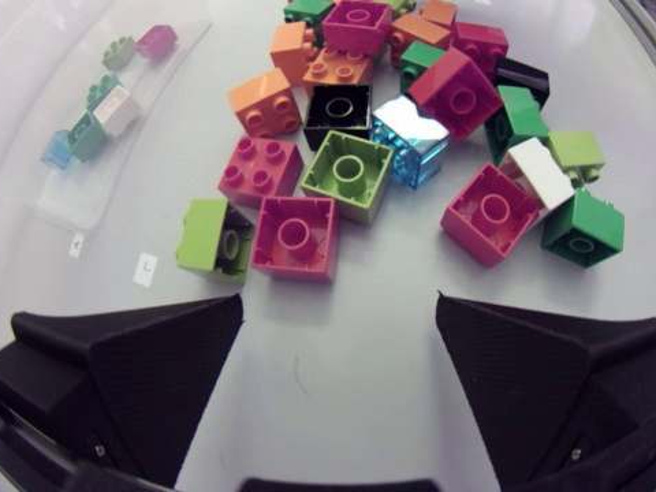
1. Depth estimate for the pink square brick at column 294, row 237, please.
About 0.132 meters
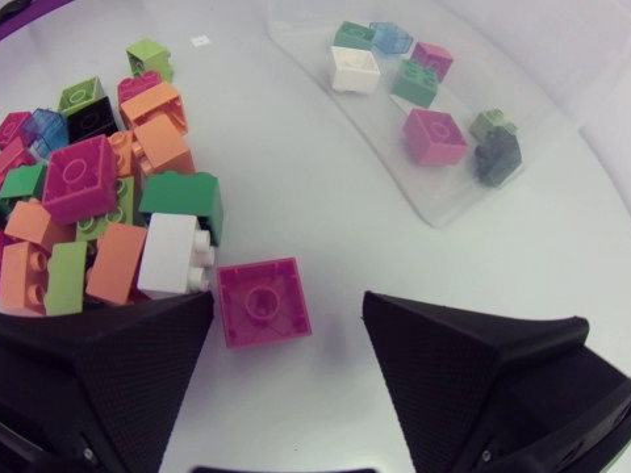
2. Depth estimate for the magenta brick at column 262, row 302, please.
About 0.110 meters
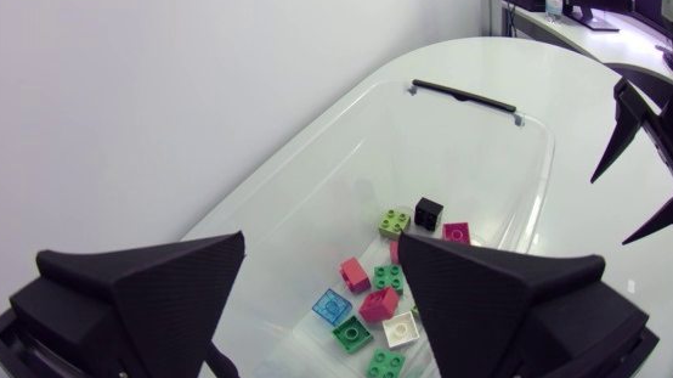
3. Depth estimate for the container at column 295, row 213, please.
About 0.239 meters
